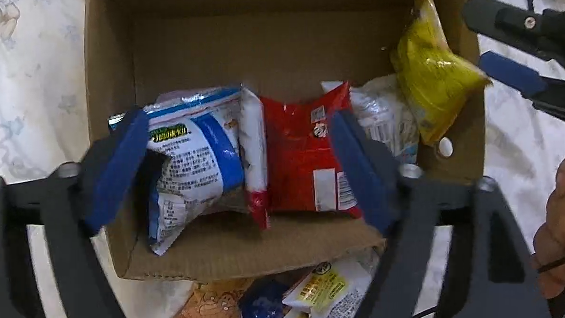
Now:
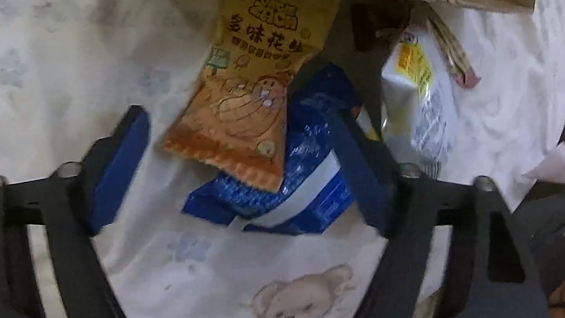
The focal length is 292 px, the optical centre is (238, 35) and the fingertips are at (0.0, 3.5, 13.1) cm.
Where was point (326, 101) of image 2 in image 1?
[266, 303]
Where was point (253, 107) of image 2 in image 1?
[218, 310]
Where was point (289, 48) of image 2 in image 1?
[240, 278]
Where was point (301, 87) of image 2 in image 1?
[253, 294]
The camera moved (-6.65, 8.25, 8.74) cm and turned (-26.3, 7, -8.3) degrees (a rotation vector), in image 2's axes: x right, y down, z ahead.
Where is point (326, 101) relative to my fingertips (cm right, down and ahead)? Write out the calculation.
Same point in image 1: (266, 303)
Lens distortion: noticeable, but triangulation still works here
Without the rotation = (266, 303) rotated by (26.3, -7, 8.3) degrees = (206, 119)
Parallax in x = 206 - 326 = -120 px
Pixels from centre = 206 - 238 = -32 px
Depth = (focal length × move right - pixels from centre × move ahead) / parallax = (292 × (-6.65) - (-32) × 8.74) / (-120) = (-1941.8 - (-279.68)) / (-120) = -1662.12 / (-120) = 13.9 cm
Right of the camera ≈ 4.4 cm
Down from the camera ≈ 3.3 cm
From the fingertips = (right, down, depth) - fingertips = (4.4, 3.3, 13.9) - (0.0, 3.5, 13.1) = (4.4, -0.2, 0.8) cm
Between the fingers? maybe
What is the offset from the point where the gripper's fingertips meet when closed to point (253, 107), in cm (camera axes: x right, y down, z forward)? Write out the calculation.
Same point in image 1: (218, 310)
Lens distortion: too large to triangulate
Estimated depth ≈ 12.2 cm
Right of the camera = (x - centre x) × depth / focal length = (253 - 238) × 12.2 / 292 = 0.6 cm
Down from the camera = (y - centre y) × depth / focal length = (107 - 35) × 12.2 / 292 = 3.0 cm
From the fingertips = (right, down, depth) - fingertips = (0.6, 3.0, 12.2) - (0.0, 3.5, 13.1) = (0.6, -0.5, -0.9) cm
Between the fingers? yes
